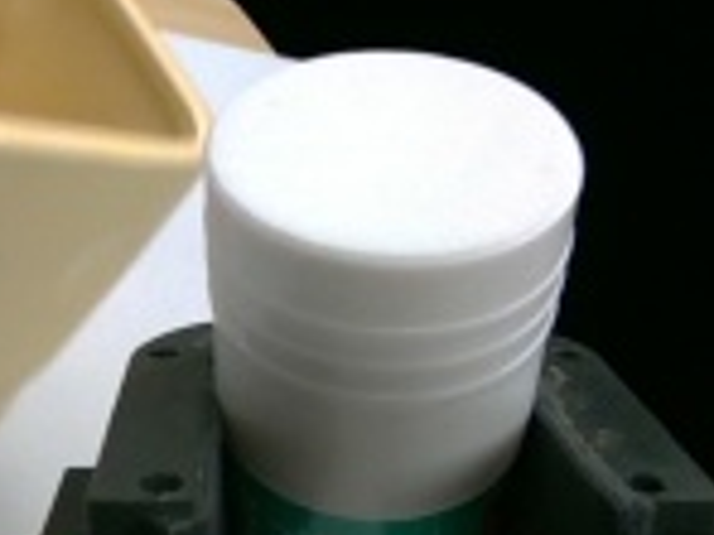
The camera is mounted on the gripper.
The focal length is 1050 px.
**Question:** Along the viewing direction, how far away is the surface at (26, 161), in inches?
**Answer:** 6.4 inches

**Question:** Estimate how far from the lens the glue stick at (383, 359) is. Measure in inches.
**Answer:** 3.0 inches

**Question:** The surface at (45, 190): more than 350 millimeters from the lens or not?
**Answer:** No

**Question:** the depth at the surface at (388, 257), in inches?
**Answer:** 2.8 inches

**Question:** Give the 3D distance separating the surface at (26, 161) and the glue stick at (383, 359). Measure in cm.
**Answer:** 10.4 centimeters

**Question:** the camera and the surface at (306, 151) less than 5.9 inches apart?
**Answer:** Yes

